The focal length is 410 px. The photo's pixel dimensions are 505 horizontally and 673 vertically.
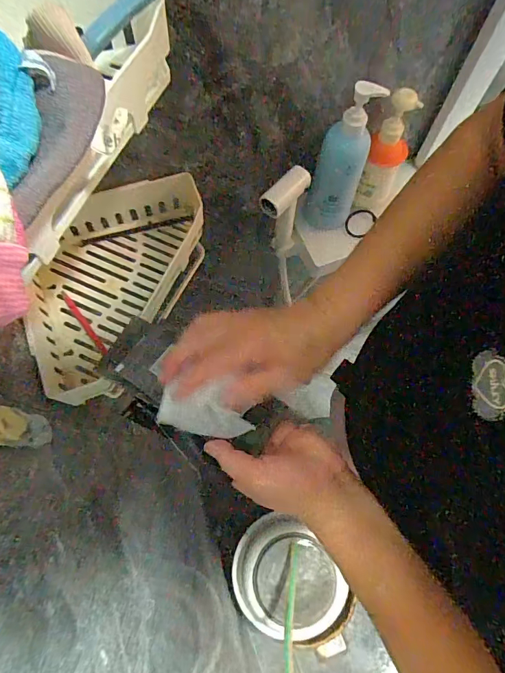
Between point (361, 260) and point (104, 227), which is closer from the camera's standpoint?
point (361, 260)

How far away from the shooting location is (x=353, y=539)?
316mm

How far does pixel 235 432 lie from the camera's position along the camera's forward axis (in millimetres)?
362

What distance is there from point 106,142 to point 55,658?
37.6 cm

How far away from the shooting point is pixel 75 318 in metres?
0.547

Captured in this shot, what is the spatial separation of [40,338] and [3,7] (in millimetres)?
329

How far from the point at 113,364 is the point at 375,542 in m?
0.373

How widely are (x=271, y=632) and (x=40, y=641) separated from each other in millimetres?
1174

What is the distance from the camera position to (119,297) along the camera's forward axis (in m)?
0.559

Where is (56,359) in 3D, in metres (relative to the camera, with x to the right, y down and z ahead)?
(-0.247, 0.029, 0.515)

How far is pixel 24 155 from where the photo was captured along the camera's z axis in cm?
23.6

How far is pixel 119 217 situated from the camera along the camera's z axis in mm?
584

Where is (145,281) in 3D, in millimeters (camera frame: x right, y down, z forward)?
(-150, -78, 572)

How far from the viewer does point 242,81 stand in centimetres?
48.3

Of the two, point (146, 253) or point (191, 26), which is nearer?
point (191, 26)

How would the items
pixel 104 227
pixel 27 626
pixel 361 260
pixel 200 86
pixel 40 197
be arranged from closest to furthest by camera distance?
1. pixel 40 197
2. pixel 27 626
3. pixel 361 260
4. pixel 200 86
5. pixel 104 227

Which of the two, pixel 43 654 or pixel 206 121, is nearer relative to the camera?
pixel 43 654

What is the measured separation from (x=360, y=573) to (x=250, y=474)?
11.0 cm

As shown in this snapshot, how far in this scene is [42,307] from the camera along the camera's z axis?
0.542m

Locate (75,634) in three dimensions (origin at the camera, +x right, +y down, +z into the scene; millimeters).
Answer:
(-151, 255, 347)

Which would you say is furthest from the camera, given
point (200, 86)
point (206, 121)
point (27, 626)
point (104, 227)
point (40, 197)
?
point (104, 227)

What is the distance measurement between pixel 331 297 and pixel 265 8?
30.2 cm

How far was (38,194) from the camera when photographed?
23.6 centimetres
